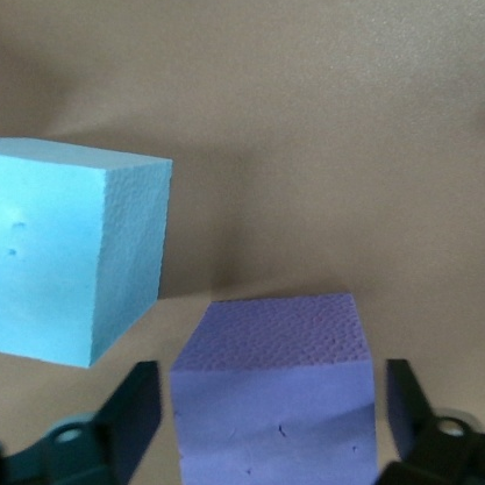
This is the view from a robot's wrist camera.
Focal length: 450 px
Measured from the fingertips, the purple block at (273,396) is 3.9 centimetres away.
